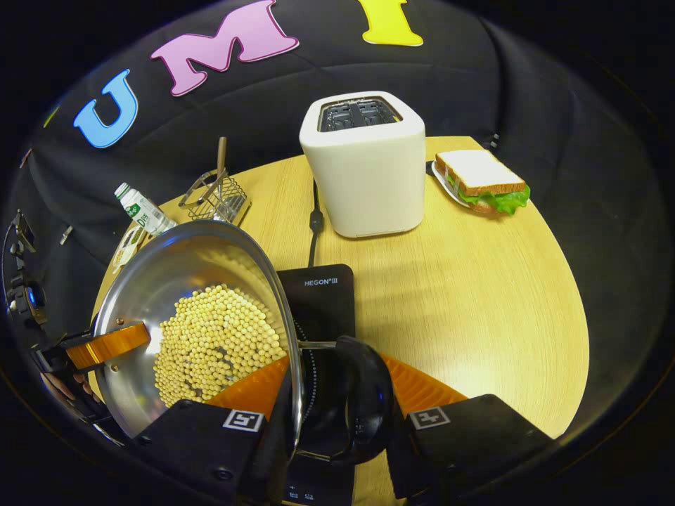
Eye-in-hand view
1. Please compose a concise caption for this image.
A robotic gripper grasps a pan at a wooden table set with kitchen items.
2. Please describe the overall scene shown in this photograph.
A gripper with orange fingers is holding the handle of a metal pan containing many small, round, pale yellow pieces above a light wooden table. Various kitchen items and food are arranged on the table, and large colourful letters are displayed against the black fabric behind it.
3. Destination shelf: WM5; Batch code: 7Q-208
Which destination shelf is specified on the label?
The destination shelf specified is WM5.
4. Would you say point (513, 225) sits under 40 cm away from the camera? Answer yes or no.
Yes.
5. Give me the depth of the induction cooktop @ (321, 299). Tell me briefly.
20.9 cm from the camera.
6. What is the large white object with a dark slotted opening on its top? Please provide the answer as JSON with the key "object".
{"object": "toaster"}
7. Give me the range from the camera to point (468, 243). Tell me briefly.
Looks like 25.5 cm.
